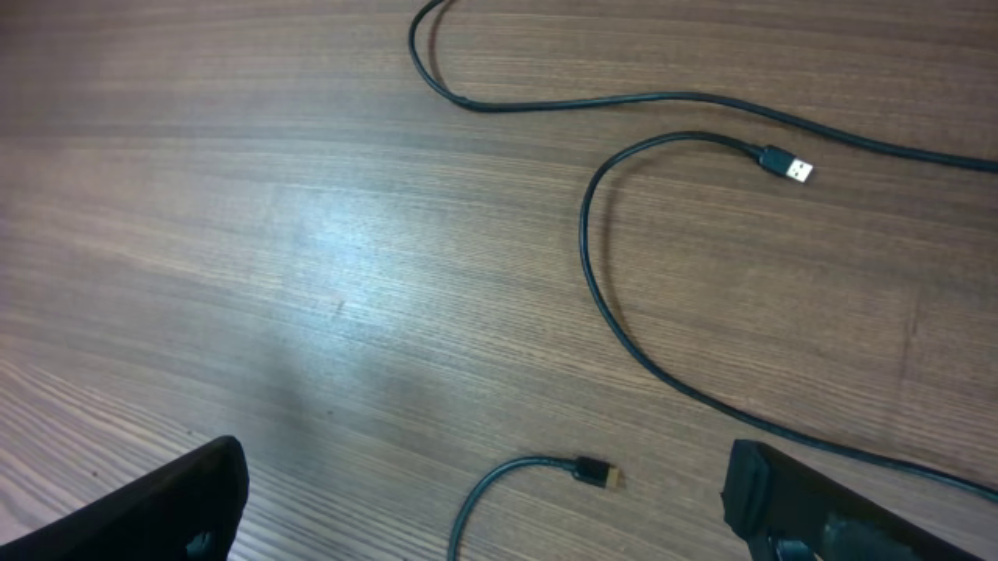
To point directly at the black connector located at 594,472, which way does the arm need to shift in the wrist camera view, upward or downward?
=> Down, toward the black connector located at 594,472.
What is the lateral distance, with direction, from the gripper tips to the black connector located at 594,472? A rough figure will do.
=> 6 centimetres to the right.
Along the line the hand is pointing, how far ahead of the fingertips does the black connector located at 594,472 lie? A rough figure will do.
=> Still 17 centimetres.
